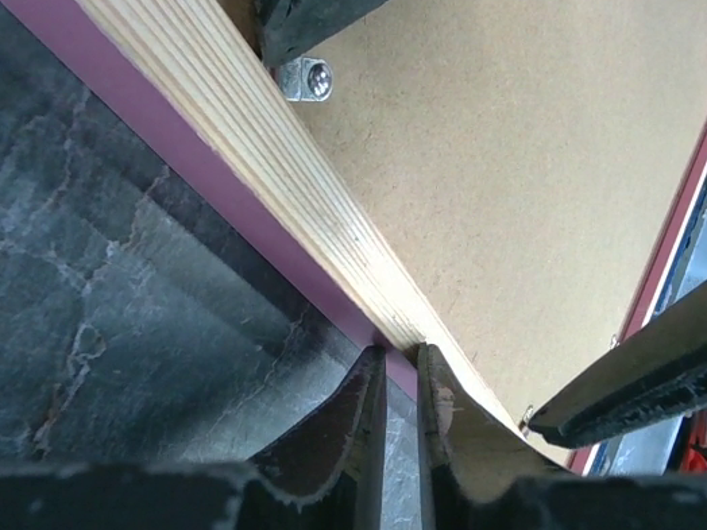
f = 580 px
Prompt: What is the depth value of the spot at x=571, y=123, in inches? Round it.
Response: 9in.

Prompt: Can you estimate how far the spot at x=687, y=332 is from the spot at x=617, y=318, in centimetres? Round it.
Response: 28cm.

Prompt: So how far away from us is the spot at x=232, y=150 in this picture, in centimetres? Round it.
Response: 9cm.

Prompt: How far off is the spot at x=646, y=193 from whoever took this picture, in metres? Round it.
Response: 0.32m.

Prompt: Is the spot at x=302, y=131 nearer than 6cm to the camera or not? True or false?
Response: False.

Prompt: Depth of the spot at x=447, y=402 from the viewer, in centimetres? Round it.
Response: 10cm.

